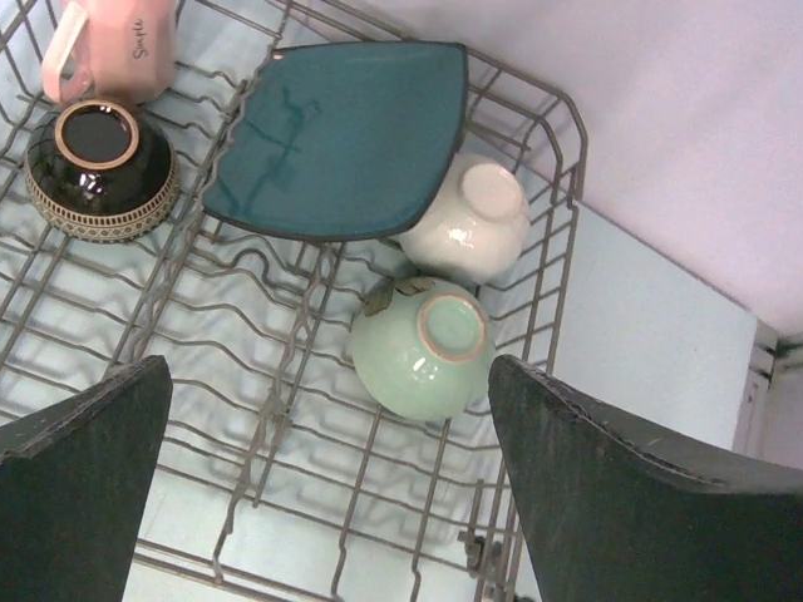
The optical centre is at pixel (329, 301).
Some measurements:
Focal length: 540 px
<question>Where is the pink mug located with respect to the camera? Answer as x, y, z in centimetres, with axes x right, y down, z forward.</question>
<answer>(-15.3, -19.0, 37.7)</answer>
